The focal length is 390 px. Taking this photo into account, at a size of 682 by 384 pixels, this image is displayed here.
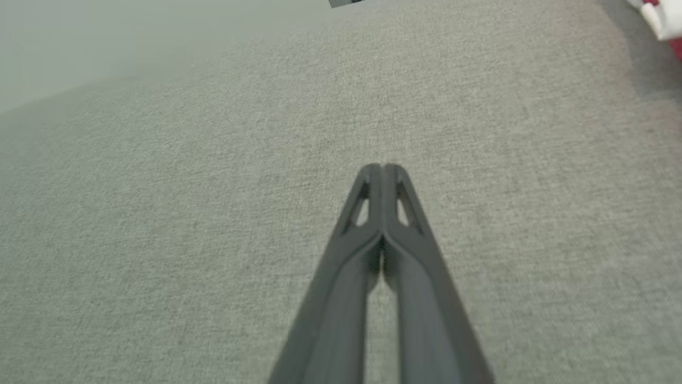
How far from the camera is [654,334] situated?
0.11 metres

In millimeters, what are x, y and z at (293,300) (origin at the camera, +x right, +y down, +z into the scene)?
(-18, 41, 157)

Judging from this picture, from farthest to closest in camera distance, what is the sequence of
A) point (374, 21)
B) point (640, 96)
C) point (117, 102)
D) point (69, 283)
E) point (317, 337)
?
point (117, 102) > point (374, 21) > point (69, 283) > point (640, 96) > point (317, 337)

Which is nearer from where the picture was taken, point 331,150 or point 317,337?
point 317,337

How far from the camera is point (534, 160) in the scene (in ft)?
0.50

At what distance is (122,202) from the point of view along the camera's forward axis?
24.2 cm

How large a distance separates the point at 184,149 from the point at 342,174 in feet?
0.40

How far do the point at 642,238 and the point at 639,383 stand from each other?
0.151 ft

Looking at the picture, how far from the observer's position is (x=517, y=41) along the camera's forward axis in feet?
0.69

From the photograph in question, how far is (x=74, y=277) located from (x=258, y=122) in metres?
0.12

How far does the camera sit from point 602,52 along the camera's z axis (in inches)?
7.05

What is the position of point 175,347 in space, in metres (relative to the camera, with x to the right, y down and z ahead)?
(-0.064, 0.060, 0.166)

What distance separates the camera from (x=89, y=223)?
0.792 feet

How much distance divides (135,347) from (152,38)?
0.70m

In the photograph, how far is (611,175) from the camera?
0.450 ft

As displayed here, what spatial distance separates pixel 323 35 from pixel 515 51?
16.6 cm

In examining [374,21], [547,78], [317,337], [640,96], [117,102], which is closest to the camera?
[317,337]

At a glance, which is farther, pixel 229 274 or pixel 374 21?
pixel 374 21

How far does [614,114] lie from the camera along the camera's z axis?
153 millimetres

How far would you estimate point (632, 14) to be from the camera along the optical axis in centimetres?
19.0

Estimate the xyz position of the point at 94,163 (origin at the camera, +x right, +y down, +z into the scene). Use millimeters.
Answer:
(-174, -21, 294)

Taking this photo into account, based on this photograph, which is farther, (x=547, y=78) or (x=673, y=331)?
(x=547, y=78)

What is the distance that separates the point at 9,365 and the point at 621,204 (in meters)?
0.27
